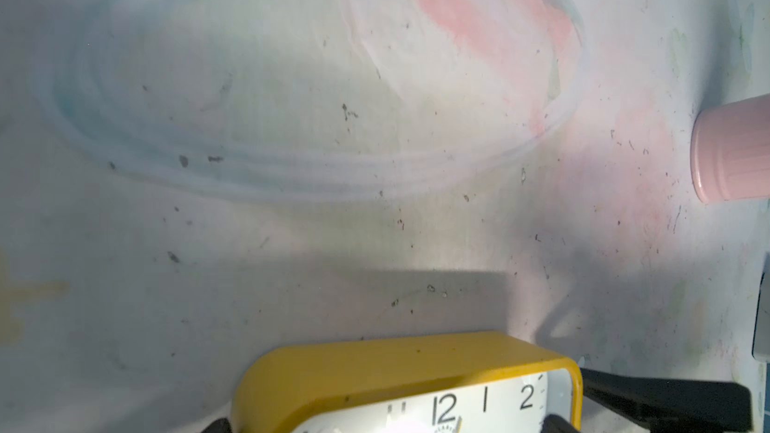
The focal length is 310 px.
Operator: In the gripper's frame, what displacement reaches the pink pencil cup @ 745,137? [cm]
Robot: 31.8 centimetres to the right, 4.0 centimetres up, 22.4 centimetres forward
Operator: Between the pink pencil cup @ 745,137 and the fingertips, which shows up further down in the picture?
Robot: the fingertips
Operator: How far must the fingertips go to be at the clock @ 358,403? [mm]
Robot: 13 millimetres
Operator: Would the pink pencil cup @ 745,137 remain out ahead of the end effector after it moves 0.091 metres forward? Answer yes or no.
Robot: yes
